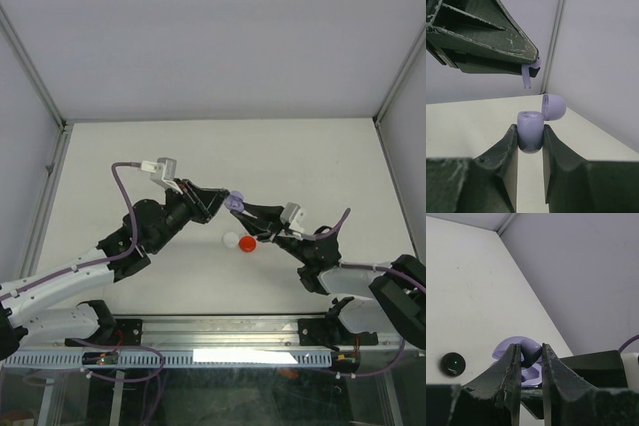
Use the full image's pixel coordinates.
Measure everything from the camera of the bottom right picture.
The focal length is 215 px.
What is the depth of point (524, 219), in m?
0.818
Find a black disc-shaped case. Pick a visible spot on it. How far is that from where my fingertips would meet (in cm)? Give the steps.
Where the fingertips would meet: at (531, 349), depth ≈ 14.9 cm
Black disc-shaped case: at (453, 364), depth ≈ 40.6 cm
Ahead = object depth - fingertip depth = 40.6 - 14.9 = 25.7 cm
Right of the fingertips ≈ -15.0 cm
Down from the fingertips ≈ 6.0 cm
Straight-line distance = √(ahead² + right² + down²) = √(25.7² + (-15.0)² + 6.0²) = 30.4 cm
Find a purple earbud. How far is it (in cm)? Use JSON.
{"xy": [532, 352], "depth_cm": 14.7}
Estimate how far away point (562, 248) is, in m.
0.754
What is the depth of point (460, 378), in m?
0.423
